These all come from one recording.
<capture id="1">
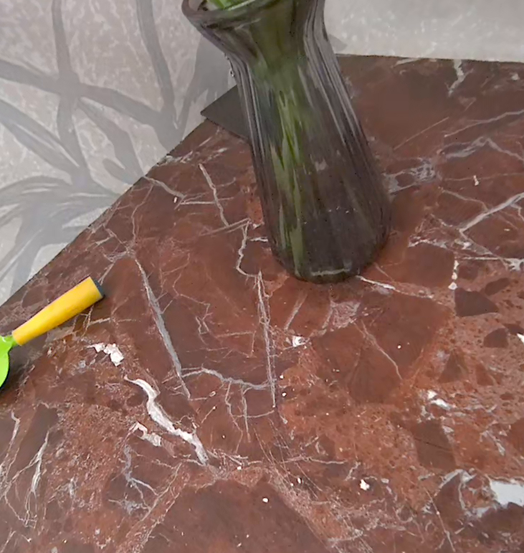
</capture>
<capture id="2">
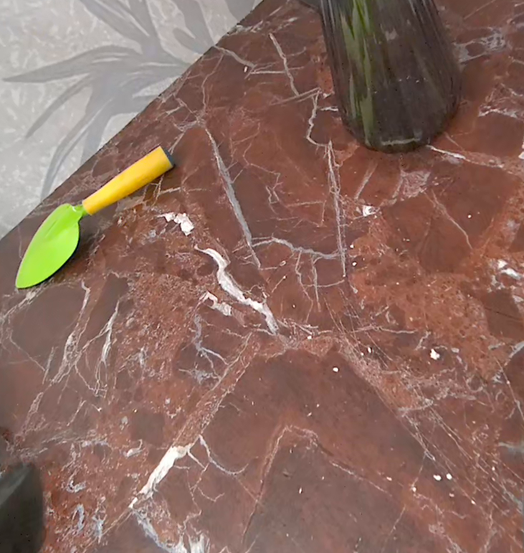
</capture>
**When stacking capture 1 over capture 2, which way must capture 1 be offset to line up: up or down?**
up

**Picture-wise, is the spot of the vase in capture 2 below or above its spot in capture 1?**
above

